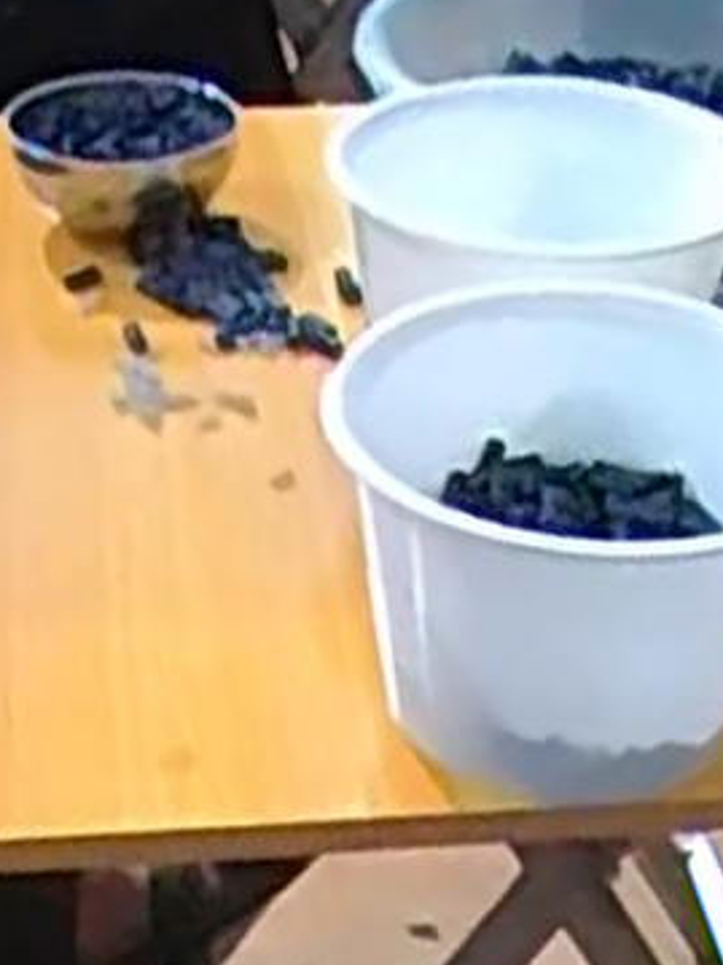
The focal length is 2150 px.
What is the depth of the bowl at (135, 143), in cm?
110.2
